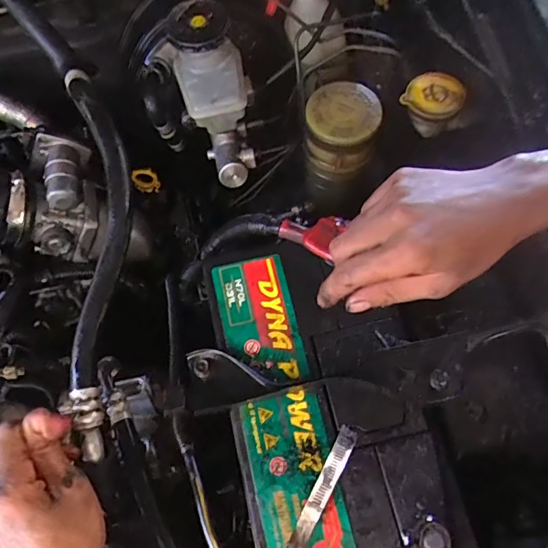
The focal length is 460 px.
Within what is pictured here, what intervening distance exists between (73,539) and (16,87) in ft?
1.978

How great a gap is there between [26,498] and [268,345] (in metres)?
0.214

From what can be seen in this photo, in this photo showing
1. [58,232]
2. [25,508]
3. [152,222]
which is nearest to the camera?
[25,508]

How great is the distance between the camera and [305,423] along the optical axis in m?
0.380

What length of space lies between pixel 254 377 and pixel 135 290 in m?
0.293

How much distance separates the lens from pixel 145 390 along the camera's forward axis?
0.463 metres

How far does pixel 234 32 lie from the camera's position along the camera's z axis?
57.3 centimetres

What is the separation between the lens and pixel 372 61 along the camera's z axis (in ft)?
1.780

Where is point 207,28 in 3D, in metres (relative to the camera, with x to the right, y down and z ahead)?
(-0.069, -0.255, 0.493)

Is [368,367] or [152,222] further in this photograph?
[152,222]

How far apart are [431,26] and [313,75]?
0.139m

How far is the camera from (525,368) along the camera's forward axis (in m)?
0.460

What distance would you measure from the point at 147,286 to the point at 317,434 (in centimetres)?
34.9

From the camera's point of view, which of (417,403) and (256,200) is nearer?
(417,403)

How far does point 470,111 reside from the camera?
530 millimetres

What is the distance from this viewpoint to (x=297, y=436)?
14.77 inches

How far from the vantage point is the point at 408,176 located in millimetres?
342

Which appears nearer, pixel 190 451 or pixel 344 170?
pixel 190 451

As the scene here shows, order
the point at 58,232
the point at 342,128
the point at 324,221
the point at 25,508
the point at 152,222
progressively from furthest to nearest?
1. the point at 152,222
2. the point at 58,232
3. the point at 342,128
4. the point at 324,221
5. the point at 25,508

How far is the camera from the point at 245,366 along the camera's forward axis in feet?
1.307

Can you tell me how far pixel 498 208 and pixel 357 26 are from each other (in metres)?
0.317

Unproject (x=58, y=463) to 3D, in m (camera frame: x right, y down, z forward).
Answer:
(-0.162, 0.142, 0.339)

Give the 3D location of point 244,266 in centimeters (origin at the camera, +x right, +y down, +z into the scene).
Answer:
(-2.8, -0.7, 43.7)
